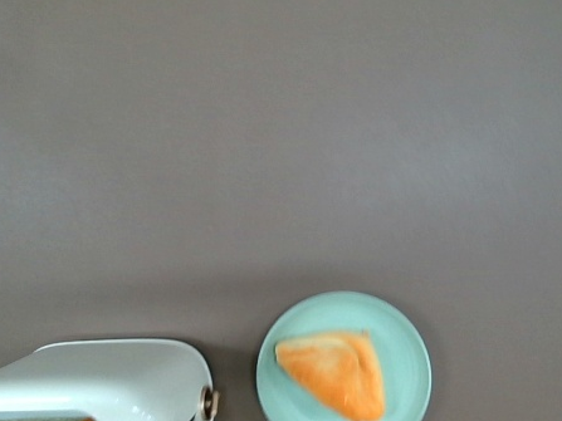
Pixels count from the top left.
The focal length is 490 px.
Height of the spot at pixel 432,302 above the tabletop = 0 in.
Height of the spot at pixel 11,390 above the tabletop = 6 in.
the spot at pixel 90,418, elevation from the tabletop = 6 in.
